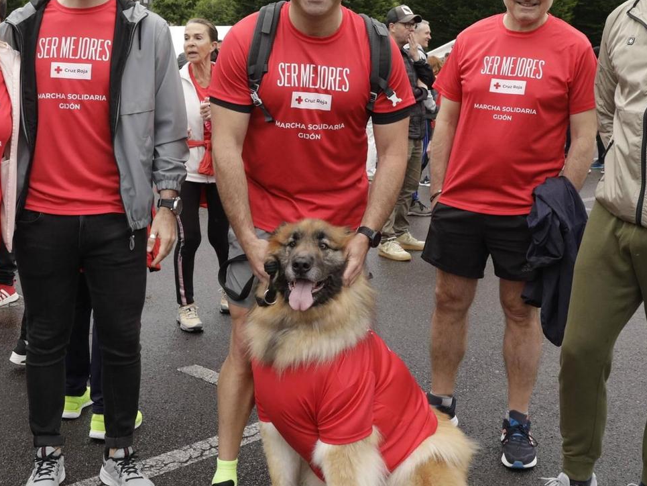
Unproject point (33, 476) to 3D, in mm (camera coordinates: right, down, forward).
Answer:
(-1241, 991, 3244)

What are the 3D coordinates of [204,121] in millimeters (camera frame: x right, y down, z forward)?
(-882, -899, 5480)

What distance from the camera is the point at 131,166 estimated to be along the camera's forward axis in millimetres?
3008

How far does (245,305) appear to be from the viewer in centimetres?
307

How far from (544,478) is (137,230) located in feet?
7.20

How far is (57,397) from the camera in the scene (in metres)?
3.22

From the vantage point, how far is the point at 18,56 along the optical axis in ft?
9.62

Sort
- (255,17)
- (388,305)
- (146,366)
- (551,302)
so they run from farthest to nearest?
(388,305), (146,366), (551,302), (255,17)

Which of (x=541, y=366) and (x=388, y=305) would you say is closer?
(x=541, y=366)

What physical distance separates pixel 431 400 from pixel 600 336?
121 centimetres

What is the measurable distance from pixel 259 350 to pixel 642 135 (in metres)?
1.66

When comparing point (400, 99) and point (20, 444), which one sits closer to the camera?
point (400, 99)

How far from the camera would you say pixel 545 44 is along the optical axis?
355cm

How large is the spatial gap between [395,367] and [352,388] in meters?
0.31

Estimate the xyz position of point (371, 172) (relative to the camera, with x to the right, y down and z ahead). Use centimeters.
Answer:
(35, -53, 561)

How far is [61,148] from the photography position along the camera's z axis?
9.73 ft

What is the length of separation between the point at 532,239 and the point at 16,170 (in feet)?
7.54

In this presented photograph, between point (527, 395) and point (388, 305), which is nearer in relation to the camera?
point (527, 395)

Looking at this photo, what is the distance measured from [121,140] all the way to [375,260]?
515cm

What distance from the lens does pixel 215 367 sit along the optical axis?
4.94 metres

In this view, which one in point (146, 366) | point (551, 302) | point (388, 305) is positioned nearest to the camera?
point (551, 302)

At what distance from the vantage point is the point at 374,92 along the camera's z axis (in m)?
3.00

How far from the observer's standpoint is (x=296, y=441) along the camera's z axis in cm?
293
